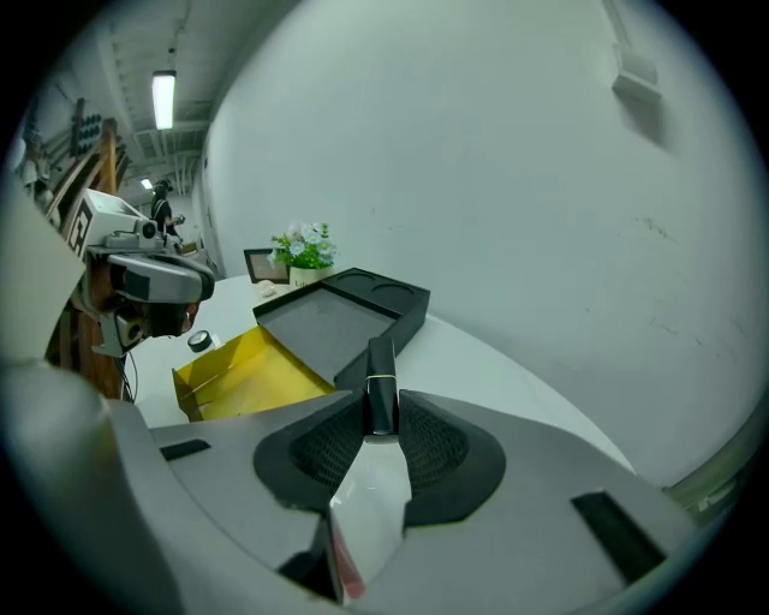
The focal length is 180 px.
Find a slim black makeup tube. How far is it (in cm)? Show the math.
Position in the image: (380, 382)
Edge pixels: (367, 386), (397, 386)
Apparent span = 397 - 367 = 30 px
Actual span ≈ 2.1 cm
Depth = focal length × actual span / apparent span = 180 × 2.1 / 30 = 12.6 cm
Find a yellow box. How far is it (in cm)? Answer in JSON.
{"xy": [245, 365], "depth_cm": 24.6}
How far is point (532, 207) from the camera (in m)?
0.237
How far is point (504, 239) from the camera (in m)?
0.289
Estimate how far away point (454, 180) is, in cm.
29.7
